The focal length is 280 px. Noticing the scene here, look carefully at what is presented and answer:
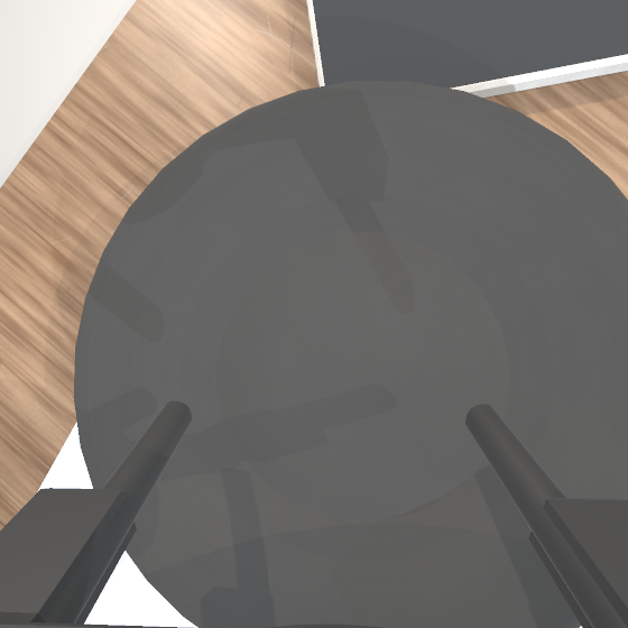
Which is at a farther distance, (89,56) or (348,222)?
(89,56)

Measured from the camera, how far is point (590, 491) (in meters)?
0.102

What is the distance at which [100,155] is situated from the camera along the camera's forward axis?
0.129 metres

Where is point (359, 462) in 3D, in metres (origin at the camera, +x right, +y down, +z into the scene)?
(0.019, 0.064, 0.120)

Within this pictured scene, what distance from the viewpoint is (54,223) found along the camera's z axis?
13.1 cm

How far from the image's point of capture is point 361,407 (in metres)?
0.120

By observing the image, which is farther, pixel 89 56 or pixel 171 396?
pixel 89 56

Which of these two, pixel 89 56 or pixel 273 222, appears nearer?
pixel 273 222

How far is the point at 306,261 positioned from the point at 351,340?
0.127 feet

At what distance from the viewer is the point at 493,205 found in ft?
0.347

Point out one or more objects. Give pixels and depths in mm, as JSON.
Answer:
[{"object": "plate", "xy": [360, 358], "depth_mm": 119}]

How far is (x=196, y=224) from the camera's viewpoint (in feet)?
0.362

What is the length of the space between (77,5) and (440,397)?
1.689 metres

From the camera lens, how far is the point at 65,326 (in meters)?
0.132

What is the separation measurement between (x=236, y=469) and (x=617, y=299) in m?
0.160

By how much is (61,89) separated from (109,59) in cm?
138.4

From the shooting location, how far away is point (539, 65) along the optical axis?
0.109m

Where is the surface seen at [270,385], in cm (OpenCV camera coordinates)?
(-1.9, 3.1, 12.2)
